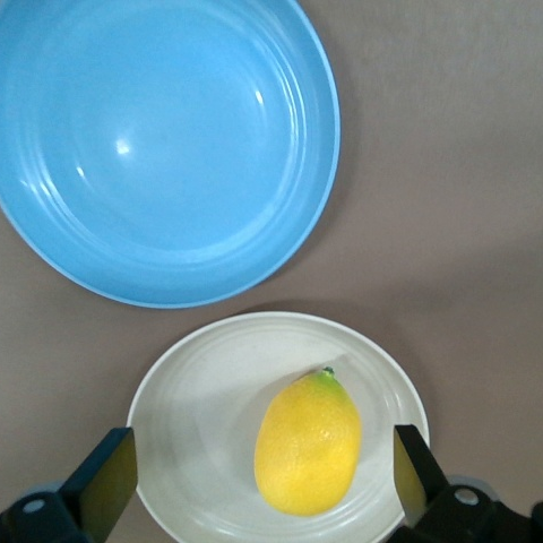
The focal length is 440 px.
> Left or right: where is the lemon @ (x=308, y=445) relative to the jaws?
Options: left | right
right
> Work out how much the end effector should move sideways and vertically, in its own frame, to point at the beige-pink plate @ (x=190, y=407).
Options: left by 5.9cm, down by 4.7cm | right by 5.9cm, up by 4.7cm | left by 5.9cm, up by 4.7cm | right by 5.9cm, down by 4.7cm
left by 5.9cm, down by 4.7cm
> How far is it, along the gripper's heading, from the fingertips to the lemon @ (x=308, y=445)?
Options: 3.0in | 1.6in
3.0in
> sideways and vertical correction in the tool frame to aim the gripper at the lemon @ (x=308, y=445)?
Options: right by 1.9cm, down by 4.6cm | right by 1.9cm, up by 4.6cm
right by 1.9cm, down by 4.6cm
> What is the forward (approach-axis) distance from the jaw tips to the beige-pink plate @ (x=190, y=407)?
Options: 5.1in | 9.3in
5.1in
